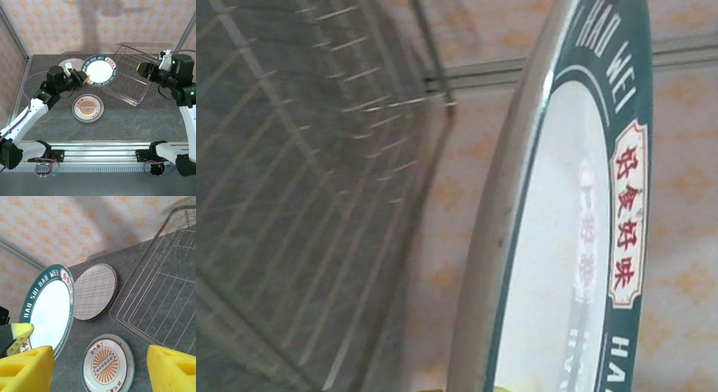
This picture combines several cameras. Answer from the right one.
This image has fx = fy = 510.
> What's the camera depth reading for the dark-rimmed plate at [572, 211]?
Looks like 16.9 centimeters.
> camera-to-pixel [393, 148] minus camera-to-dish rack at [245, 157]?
Pixel [393, 148] sits 27.5 centimeters further back.
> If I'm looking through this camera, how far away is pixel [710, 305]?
Maybe 68.1 centimeters.
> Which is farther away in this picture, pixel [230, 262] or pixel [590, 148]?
Pixel [230, 262] sits farther back.
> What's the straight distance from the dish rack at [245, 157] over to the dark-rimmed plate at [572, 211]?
They're about 37.3 centimeters apart.
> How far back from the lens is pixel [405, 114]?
77.8 centimeters from the camera.
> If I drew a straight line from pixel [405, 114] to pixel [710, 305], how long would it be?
50.8 centimeters
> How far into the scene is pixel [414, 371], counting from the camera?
79.7 centimeters from the camera.
